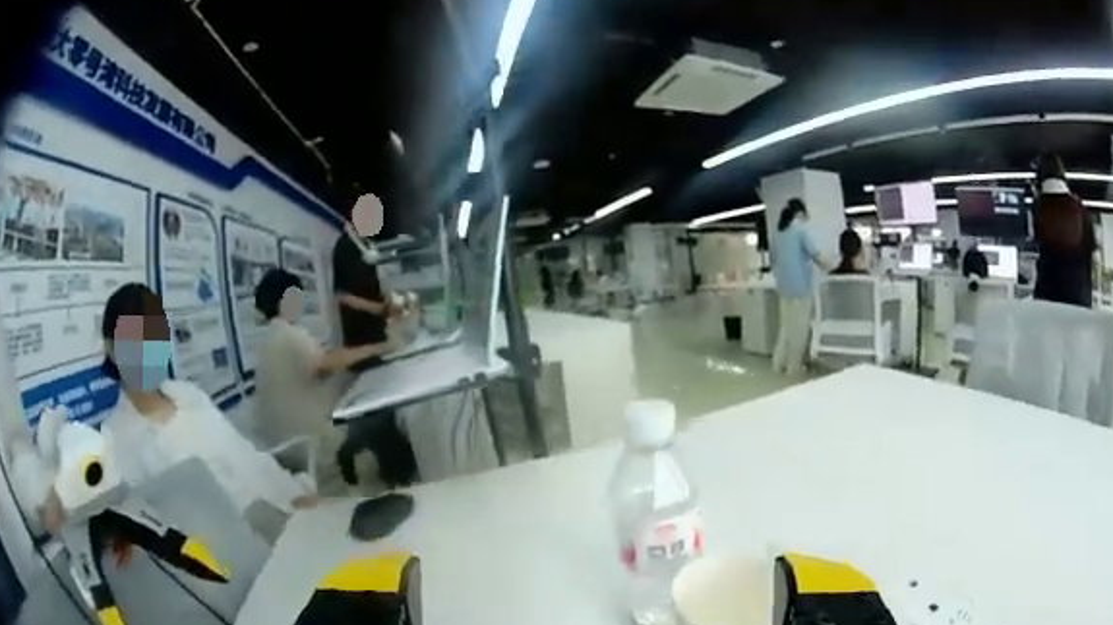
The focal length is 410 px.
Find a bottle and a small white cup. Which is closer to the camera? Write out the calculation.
Bottle: at (653, 500), depth ≈ 23.8 cm
Small white cup: at (722, 593), depth ≈ 20.9 cm
Depths: 20.9 < 23.8
Closer to the camera: small white cup
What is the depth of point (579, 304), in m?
5.08
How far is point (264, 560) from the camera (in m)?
0.36
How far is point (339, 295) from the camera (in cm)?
216.0
